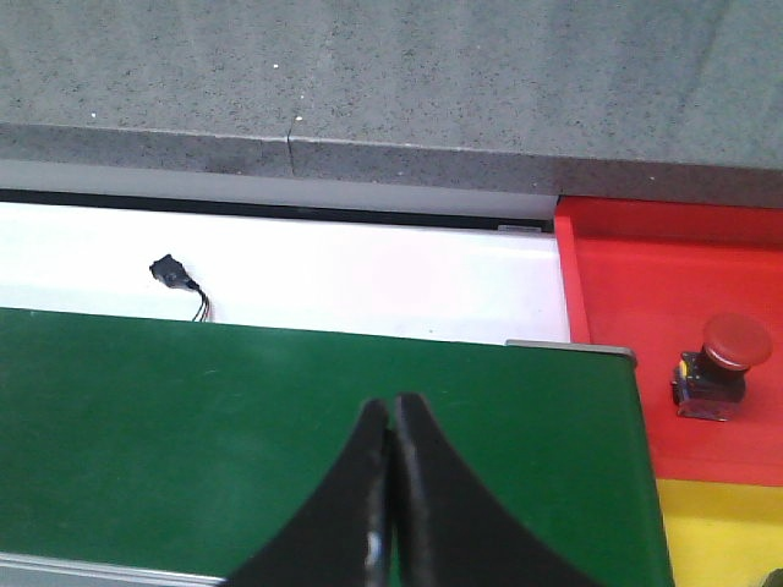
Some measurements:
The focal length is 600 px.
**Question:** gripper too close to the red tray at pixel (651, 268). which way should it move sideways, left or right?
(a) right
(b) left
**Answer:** (b) left

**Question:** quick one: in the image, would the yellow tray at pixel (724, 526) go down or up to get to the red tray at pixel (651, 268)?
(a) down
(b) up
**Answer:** (b) up

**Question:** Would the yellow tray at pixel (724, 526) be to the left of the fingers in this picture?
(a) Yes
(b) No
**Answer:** (b) No

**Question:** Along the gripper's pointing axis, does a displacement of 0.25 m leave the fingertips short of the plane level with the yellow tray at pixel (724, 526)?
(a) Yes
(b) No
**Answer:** (b) No

